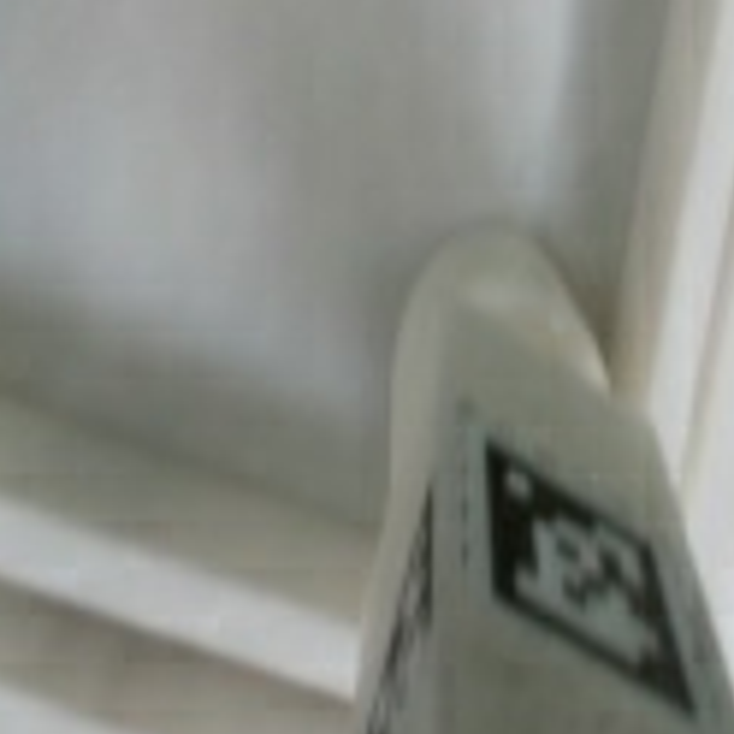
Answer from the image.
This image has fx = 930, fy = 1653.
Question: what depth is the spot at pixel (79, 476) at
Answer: 150 mm from the camera.

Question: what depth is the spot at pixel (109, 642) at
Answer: 143 mm from the camera.

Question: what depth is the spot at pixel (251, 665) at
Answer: 142 mm from the camera.

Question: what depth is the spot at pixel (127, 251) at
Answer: 156 mm from the camera.

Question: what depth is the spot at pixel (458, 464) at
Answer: 93 mm from the camera.

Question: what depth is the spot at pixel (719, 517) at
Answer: 131 mm from the camera.

